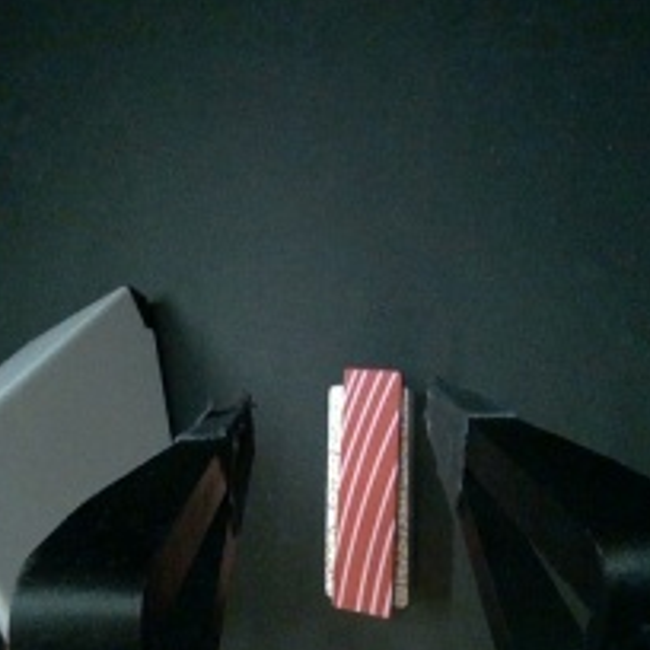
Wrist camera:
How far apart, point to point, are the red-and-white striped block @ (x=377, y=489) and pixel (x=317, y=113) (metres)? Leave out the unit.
0.144
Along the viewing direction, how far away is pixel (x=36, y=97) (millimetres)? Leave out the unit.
318
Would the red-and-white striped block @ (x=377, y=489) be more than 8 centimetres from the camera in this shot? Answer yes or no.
yes
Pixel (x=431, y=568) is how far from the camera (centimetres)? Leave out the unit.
20.5
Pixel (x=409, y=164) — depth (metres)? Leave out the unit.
0.233
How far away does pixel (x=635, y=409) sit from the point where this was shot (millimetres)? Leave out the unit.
188
